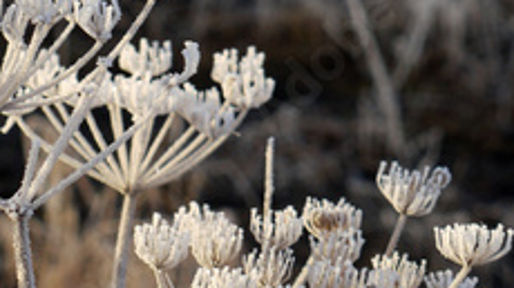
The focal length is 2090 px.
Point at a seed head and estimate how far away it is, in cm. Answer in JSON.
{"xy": [472, 242], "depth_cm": 53.4}
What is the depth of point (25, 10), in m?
0.510
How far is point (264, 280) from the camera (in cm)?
54.2
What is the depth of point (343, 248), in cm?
55.1
